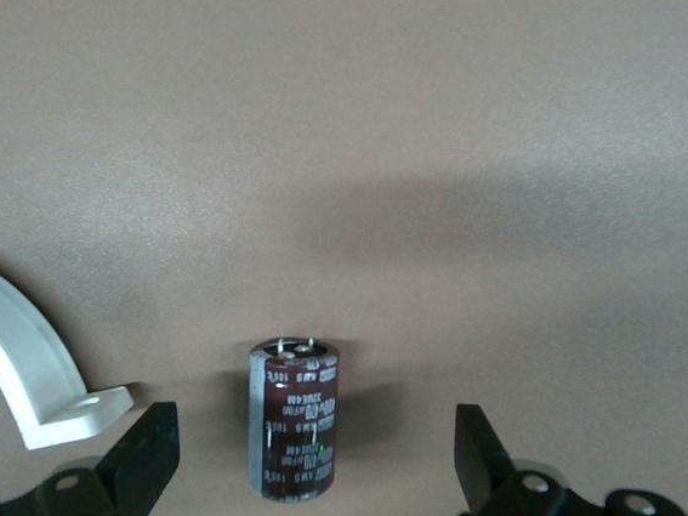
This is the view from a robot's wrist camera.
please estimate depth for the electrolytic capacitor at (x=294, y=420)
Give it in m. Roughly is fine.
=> 0.15 meters
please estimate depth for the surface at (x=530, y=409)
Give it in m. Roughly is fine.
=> 0.18 meters
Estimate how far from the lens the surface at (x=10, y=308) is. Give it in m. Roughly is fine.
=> 0.16 meters
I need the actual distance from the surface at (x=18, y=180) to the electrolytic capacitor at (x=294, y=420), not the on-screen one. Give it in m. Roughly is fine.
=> 0.13 meters
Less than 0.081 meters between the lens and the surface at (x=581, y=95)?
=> nope
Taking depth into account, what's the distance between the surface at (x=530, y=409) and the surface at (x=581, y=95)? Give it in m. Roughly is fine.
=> 0.12 meters
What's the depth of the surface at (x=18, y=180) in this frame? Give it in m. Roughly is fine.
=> 0.17 meters
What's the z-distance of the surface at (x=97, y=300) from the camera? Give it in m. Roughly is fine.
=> 0.17 meters
